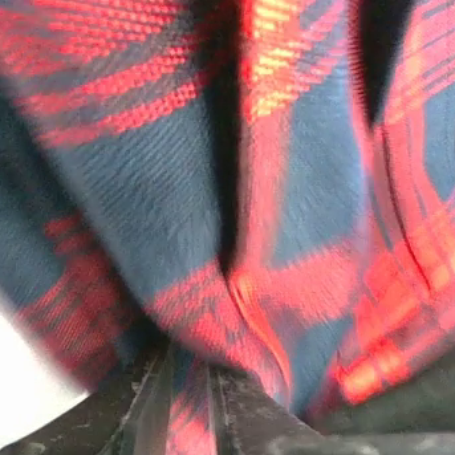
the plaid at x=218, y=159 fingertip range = 6 centimetres
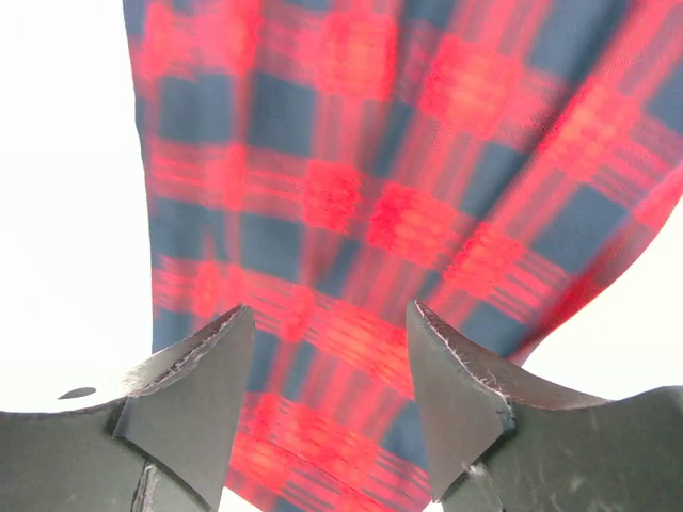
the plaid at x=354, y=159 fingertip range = 14 centimetres
